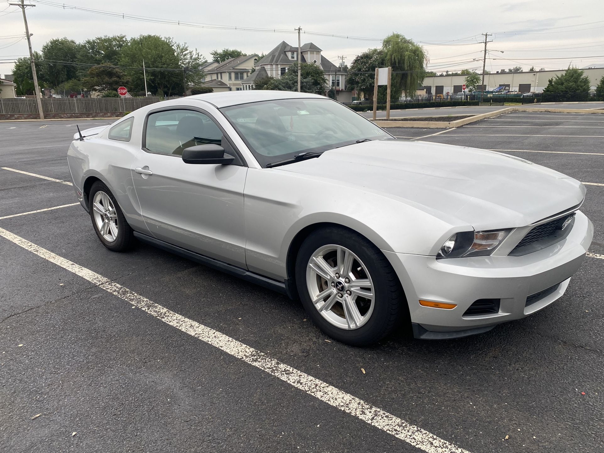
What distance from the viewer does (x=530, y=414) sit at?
7.42 ft

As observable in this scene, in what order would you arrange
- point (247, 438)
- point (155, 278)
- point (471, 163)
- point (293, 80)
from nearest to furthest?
point (247, 438) → point (471, 163) → point (155, 278) → point (293, 80)

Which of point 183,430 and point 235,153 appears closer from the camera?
point 183,430

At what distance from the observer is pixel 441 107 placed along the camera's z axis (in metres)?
58.0

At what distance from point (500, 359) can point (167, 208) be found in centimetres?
278

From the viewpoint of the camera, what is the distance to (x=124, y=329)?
3.26m

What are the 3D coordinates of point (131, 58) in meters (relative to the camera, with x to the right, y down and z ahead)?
(-28.44, -28.02, 75.12)

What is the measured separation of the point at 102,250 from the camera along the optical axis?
4926mm

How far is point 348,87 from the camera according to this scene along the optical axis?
249 feet

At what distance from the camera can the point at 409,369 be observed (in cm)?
267

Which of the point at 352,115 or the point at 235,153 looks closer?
the point at 235,153

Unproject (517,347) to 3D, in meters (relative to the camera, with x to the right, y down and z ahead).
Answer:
(1.36, 0.76, 2.83)

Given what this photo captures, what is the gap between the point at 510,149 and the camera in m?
11.9

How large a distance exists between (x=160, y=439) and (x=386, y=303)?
1371mm

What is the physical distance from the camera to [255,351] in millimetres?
2916

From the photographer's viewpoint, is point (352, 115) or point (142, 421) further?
point (352, 115)

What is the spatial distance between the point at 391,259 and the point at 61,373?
211cm

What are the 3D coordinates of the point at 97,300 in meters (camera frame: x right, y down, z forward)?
(-1.70, 0.61, 3.74)

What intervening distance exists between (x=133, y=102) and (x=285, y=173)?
50.7 meters

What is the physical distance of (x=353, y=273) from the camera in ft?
9.16

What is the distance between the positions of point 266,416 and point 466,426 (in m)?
1.00

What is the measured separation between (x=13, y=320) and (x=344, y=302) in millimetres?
2548

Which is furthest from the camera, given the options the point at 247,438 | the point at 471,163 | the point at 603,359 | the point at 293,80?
the point at 293,80
